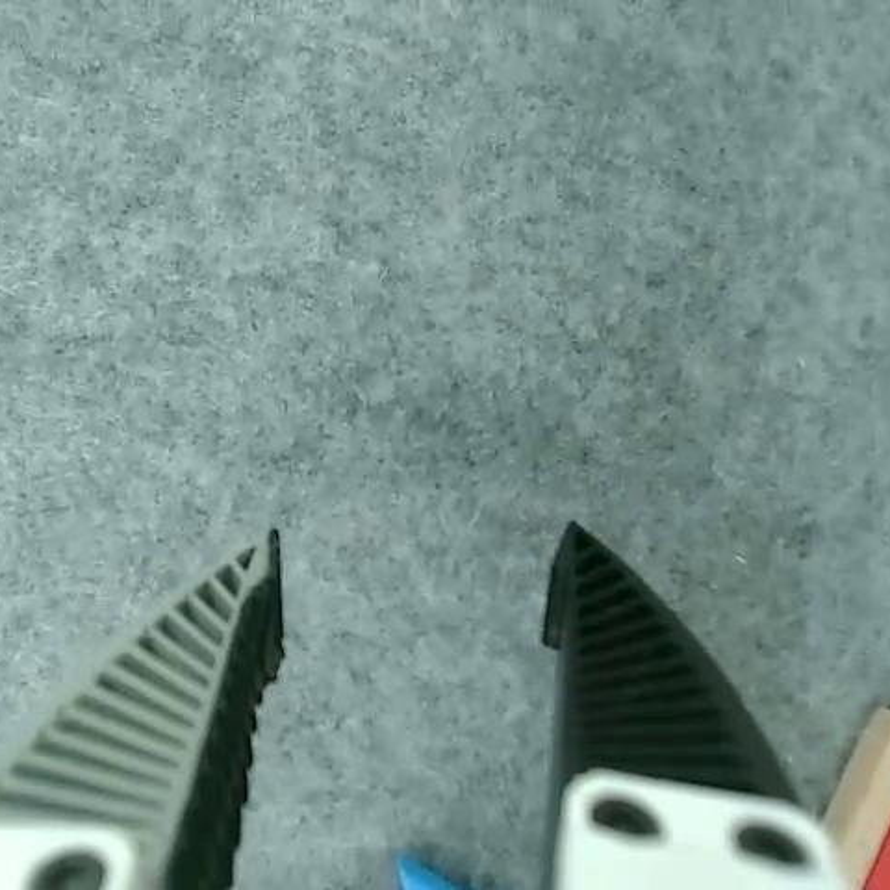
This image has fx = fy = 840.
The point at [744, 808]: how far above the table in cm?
11.9 centimetres
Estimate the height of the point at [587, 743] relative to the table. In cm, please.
10.6 centimetres
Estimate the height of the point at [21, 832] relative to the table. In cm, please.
11.2 centimetres
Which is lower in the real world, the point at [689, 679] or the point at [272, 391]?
the point at [272, 391]
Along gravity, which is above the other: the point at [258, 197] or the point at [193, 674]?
the point at [193, 674]
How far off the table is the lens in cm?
18.8 centimetres
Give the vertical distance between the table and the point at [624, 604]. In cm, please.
8.5 centimetres
